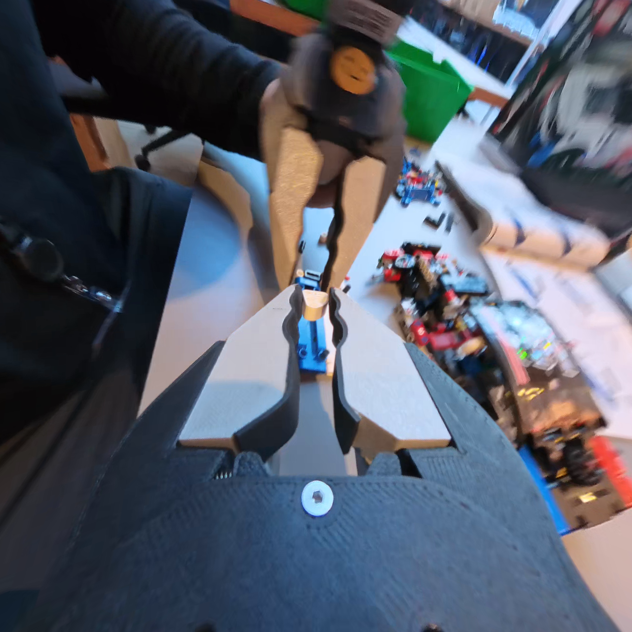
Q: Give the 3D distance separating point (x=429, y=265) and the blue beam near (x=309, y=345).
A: My estimate is 158 mm.
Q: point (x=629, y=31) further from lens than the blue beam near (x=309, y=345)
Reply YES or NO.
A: YES.
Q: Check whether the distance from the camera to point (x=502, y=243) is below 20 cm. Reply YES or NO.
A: NO.
